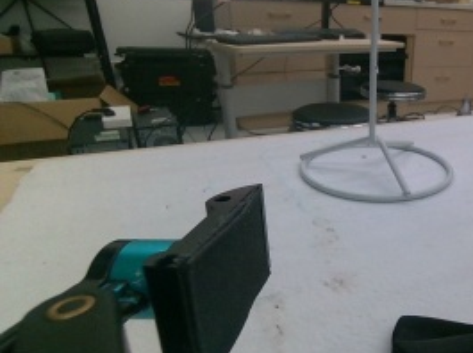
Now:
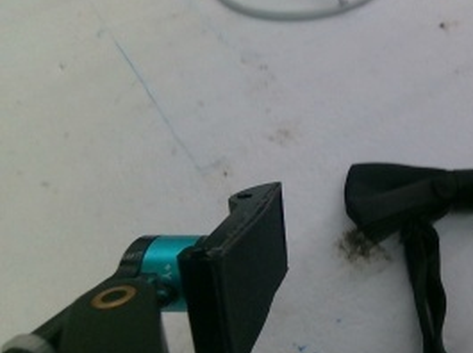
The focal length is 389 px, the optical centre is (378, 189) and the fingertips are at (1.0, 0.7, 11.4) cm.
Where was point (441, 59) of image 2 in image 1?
out of view
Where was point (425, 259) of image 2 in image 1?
out of view
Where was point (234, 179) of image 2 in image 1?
[285, 313]
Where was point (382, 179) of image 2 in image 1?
[432, 328]
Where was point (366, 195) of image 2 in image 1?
[415, 339]
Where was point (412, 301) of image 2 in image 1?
out of view
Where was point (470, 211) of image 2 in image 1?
out of view
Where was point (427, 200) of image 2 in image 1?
out of view
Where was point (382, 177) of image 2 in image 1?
[432, 327]
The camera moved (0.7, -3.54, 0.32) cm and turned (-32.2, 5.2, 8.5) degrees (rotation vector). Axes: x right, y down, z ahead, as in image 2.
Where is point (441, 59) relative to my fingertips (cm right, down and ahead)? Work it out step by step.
Same point in image 1: out of view, so can't triangulate
Estimated depth ≈ 22.8 cm
Right of the camera = (x − centre x) × depth ÷ focal length = (441 − 378) × 22.8 ÷ 389 = 3.7 cm
Down from the camera = (y − centre y) × depth ÷ focal length = (59 − 189) × 22.8 ÷ 389 = -7.6 cm
Offset = (right, down, depth) − fingertips = (3.7, -7.6, 22.8) − (1.0, 0.7, 11.4) = (2.7, -8.3, 11.4) cm
If I closed now, would that point be between the fingertips? no
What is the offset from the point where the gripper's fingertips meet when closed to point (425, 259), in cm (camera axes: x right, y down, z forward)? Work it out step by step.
Same point in image 1: out of view, so can't triangulate
Estimated depth ≈ 14.9 cm
Right of the camera = (x − centre x) × depth ÷ focal length = (425 − 378) × 14.9 ÷ 389 = 1.8 cm
Down from the camera = (y − centre y) × depth ÷ focal length = (259 − 189) × 14.9 ÷ 389 = 2.7 cm
Offset = (right, down, depth) − fingertips = (1.8, 2.7, 14.9) − (1.0, 0.7, 11.4) = (0.8, 2.0, 3.5) cm
If I closed now, would that point be between the fingertips? no
